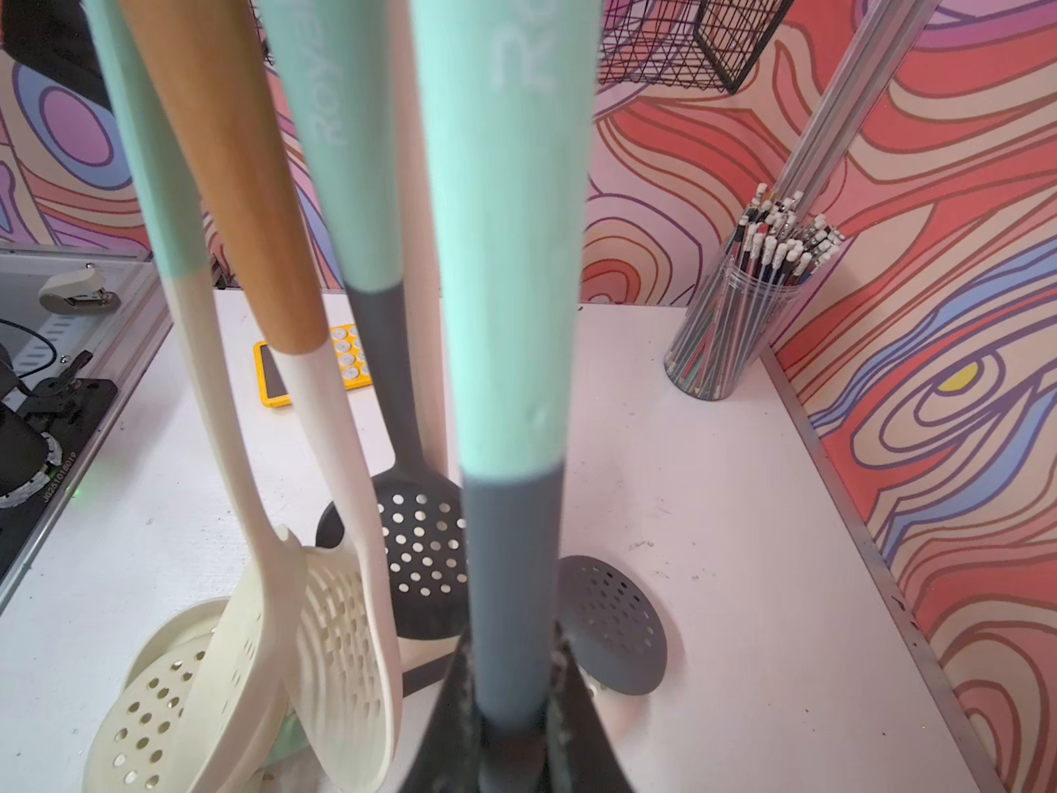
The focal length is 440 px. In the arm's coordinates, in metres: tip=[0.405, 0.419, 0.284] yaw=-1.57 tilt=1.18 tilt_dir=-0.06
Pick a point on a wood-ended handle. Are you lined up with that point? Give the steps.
Wood-ended handle: at (186, 75)
Where the gripper would land if lowered vertically: (509, 648)
Offset right in the picture ≈ -0.067 m
Offset up in the picture ≈ 0.064 m
Picture right, in the arm's axes = (cos(yaw), sin(yaw)) = (cos(-1.57), sin(-1.57)) = (0.001, -1.000)
Picture up, in the arm's axes = (-sin(yaw), cos(yaw)) = (1.000, 0.001)
Move = offset right × picture right + offset up × picture up = -0.067 × (0.001, -1.000) + 0.064 × (1.000, 0.001) = (0.064, 0.067) m
New position = tip + move = (0.405, 0.419) + (0.064, 0.067) = (0.469, 0.486) m
Distance to move = √(0.064² + 0.067²) = 0.093 m
Lined up (within 0.02 m)? 0.093 ≥ 0.02, so no
